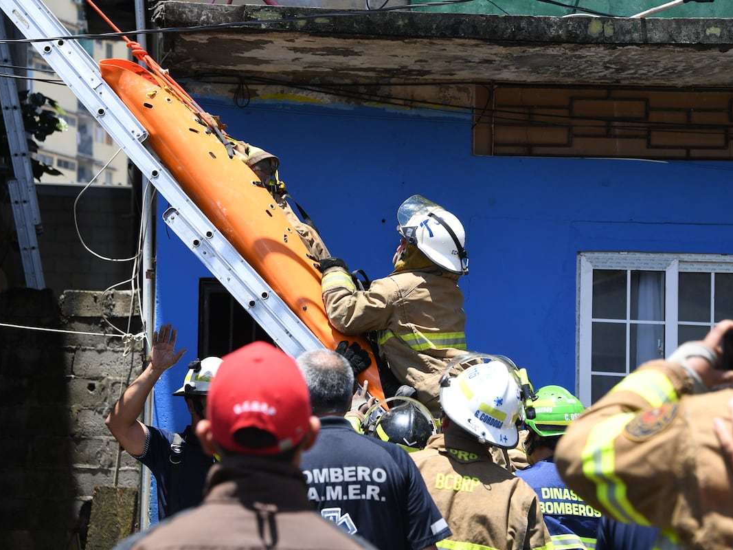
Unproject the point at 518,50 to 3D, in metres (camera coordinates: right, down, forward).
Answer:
(0.96, -1.42, 11.22)

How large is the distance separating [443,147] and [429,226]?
3.65 metres

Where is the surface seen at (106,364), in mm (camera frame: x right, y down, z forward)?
(-1800, 620, 12243)

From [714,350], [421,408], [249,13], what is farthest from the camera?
[249,13]

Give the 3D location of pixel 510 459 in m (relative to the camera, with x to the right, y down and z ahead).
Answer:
(0.69, 0.88, 8.46)

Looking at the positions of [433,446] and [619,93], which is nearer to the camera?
[433,446]

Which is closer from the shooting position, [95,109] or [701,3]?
[95,109]

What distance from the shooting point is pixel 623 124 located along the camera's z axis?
12.9 metres

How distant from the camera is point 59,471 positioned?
12105mm

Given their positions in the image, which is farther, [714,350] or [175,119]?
[175,119]

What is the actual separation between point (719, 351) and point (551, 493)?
3132mm

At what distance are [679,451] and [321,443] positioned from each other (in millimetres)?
2187

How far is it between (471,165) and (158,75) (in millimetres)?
3236

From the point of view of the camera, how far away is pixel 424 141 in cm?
1273

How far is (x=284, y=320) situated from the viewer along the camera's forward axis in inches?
356

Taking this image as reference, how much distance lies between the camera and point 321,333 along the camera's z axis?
931cm

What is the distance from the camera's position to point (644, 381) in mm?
3831

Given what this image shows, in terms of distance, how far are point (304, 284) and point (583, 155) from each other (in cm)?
395

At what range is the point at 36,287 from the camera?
543 inches

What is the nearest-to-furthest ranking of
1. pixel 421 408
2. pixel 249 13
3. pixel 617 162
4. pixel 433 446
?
pixel 433 446
pixel 421 408
pixel 249 13
pixel 617 162

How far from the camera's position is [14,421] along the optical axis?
1209 centimetres

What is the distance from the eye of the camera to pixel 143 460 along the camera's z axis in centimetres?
802

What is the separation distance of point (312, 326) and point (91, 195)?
34.3ft
